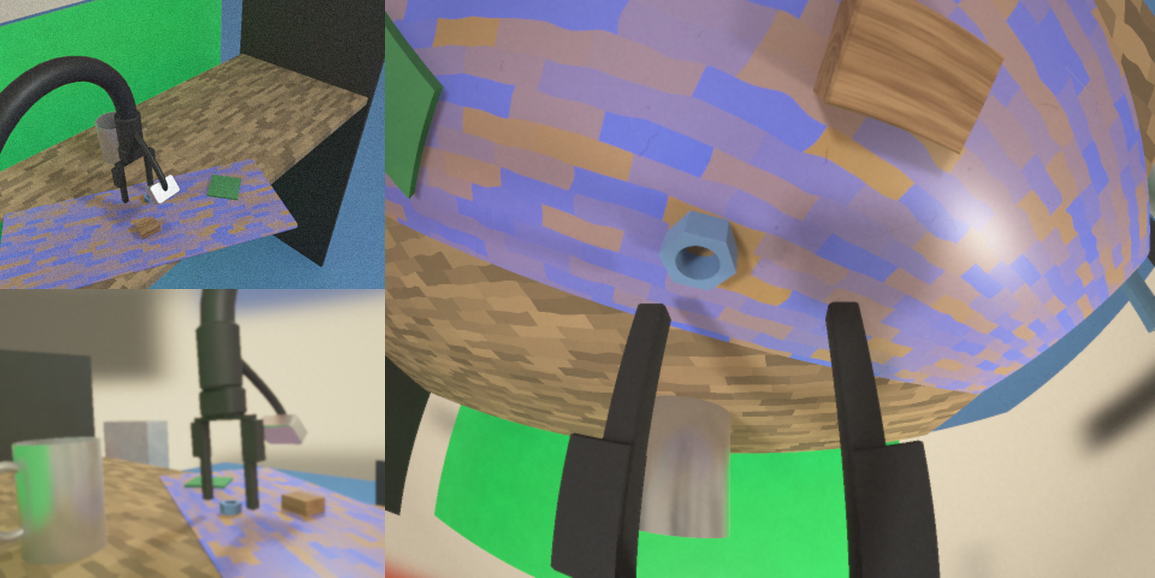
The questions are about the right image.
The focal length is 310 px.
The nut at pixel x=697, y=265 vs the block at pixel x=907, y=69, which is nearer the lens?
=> the block
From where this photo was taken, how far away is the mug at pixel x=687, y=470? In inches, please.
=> 7.7 in
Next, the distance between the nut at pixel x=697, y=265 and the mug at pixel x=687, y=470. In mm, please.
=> 166 mm
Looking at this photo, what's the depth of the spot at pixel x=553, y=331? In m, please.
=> 0.168 m
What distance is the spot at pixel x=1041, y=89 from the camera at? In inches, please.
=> 2.5 in
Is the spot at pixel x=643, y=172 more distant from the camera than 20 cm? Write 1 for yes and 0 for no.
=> 0
